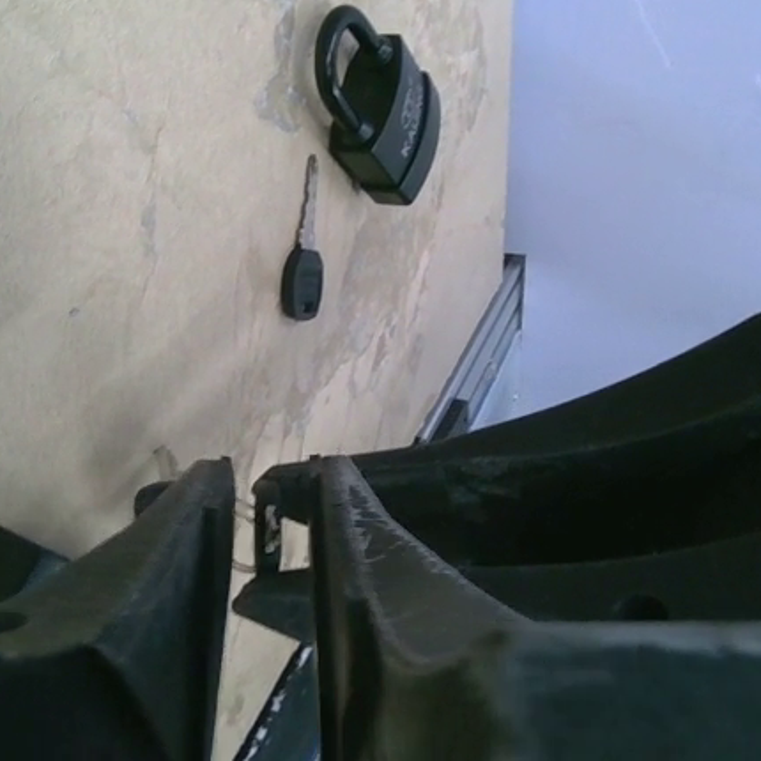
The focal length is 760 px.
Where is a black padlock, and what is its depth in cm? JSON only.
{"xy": [379, 107], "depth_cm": 29.8}
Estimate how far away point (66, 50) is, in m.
0.174
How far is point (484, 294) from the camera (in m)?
0.599
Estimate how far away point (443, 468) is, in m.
0.168
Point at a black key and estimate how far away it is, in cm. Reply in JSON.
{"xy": [303, 275], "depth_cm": 29.3}
